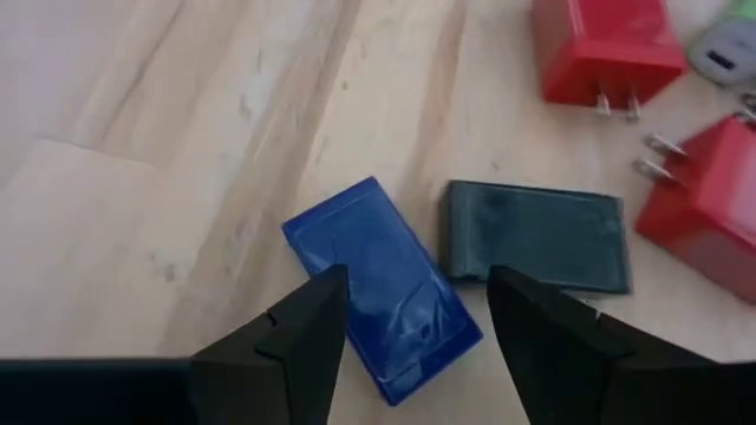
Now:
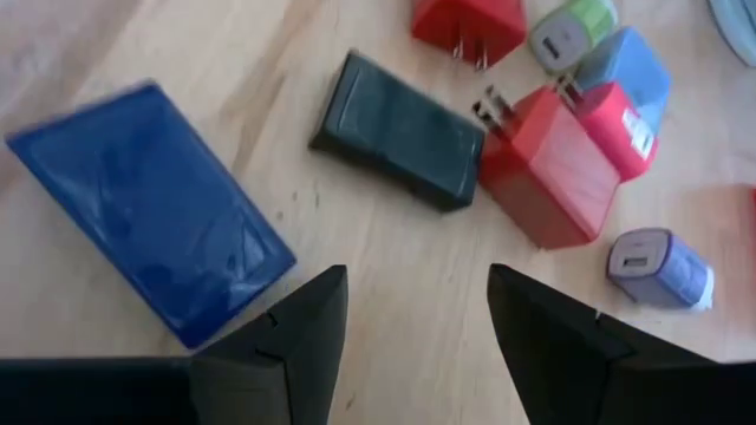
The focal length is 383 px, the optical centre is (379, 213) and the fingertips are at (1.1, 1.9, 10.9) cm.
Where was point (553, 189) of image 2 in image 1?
[755, 244]
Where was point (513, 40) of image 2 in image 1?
[668, 76]
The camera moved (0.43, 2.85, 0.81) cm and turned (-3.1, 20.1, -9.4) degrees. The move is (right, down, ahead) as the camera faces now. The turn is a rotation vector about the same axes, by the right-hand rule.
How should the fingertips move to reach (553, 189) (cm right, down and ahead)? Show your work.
Same point in image 1: (755, 244)
Lens distortion: small
Without the rotation = (755, 244) rotated by (3.1, -20.1, 9.4) degrees = (546, 257)
Disparity in y = 257 - 189 = 68 px
Pixels from centre = 257 - 213 = 44 px
Depth = (focal length * move down - pixels from centre * move ahead) / disparity = (383 * 2.85 - 44 * 0.81) / 68 = (1091.55 - 35.64) / 68 = 1055.91 / 68 = 15.5 cm
Right of the camera = (x - centre x) * depth / focal length = (553 - 379) * 15.5 / 383 = 7.0 cm
Down from the camera = (y - centre y) * depth / focal length = (189 - 213) * 15.5 / 383 = -1.0 cm
From the fingertips = (right, down, depth) - fingertips = (7.0, -1.0, 15.5) - (1.1, 1.9, 10.9) = (5.9, -2.9, 4.6) cm
Would the fingertips close on that exact spot? no
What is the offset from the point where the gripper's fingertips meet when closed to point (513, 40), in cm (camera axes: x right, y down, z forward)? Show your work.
Same point in image 1: (668, 76)
Lens distortion: small
Without the rotation = (668, 76) rotated by (3.1, -20.1, 9.4) degrees = (515, 110)
Disparity in y = 110 - 40 = 70 px
Pixels from centre = 110 - 213 = -103 px
Depth = (focal length * move down - pixels from centre * move ahead) / disparity = (383 * 2.85 - (-103) * 0.81) / 70 = (1091.55 - (-83.43)) / 70 = 1174.98 / 70 = 16.8 cm
Right of the camera = (x - centre x) * depth / focal length = (513 - 379) * 16.8 / 383 = 5.9 cm
Down from the camera = (y - centre y) * depth / focal length = (40 - 213) * 16.8 / 383 = -7.6 cm
From the fingertips = (right, down, depth) - fingertips = (5.9, -7.6, 16.8) - (1.1, 1.9, 10.9) = (4.8, -9.5, 5.9) cm
Would the fingertips close on that exact spot? no
